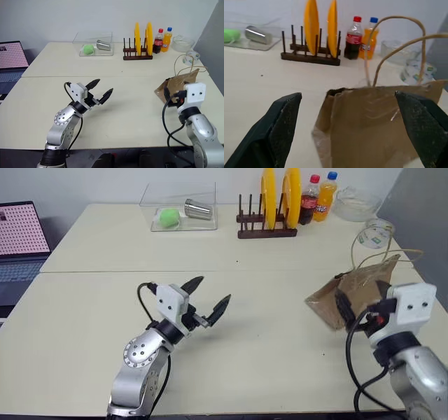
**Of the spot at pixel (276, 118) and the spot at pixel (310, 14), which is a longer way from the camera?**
the spot at pixel (310, 14)

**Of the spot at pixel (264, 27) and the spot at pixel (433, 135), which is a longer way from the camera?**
the spot at pixel (264, 27)

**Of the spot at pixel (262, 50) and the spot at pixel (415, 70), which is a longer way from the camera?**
the spot at pixel (262, 50)

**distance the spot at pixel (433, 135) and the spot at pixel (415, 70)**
approx. 16 in

